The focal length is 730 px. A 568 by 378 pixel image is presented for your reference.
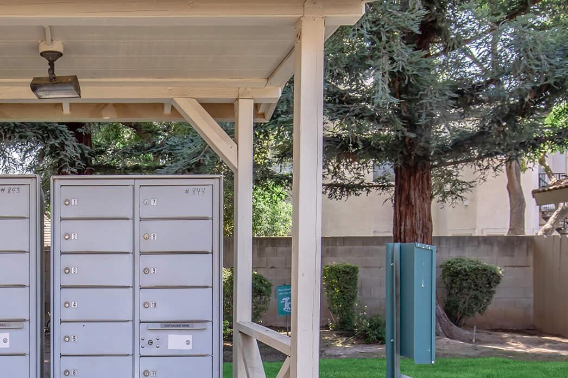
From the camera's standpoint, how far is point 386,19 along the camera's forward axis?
8.46 meters

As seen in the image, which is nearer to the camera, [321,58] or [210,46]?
[321,58]

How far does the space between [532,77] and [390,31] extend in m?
1.75

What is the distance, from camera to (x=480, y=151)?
32.4ft

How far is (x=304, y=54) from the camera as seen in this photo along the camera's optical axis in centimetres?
295

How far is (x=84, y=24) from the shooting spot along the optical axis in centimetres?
305

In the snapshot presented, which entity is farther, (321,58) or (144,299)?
(144,299)

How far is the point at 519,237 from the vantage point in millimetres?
12764

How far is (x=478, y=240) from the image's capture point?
42.0 ft

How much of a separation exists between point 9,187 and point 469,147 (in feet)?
24.0

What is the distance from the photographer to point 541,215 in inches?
902

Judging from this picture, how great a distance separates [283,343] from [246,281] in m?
1.21

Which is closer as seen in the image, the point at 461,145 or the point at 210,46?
the point at 210,46

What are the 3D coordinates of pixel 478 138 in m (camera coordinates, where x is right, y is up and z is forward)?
(2.42, 0.61, 9.76)

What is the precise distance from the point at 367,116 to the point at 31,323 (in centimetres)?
633

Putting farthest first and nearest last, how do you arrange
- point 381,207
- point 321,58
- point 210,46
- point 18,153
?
point 381,207 → point 18,153 → point 210,46 → point 321,58

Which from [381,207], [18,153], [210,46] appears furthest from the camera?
[381,207]

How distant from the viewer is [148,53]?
3628 millimetres

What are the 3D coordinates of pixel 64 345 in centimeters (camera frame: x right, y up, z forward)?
(-111, -79, 355)

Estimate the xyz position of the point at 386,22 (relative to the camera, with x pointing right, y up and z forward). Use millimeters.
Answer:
(1097, 1818, 8485)

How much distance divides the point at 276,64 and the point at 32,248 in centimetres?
158

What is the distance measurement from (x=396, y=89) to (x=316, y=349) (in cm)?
660

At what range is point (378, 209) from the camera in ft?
72.1
